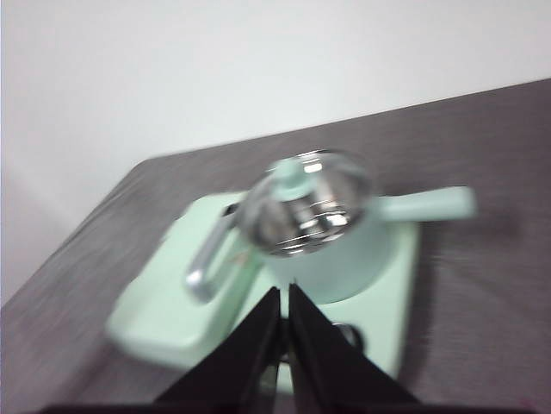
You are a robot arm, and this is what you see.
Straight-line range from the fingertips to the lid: 281 mm.
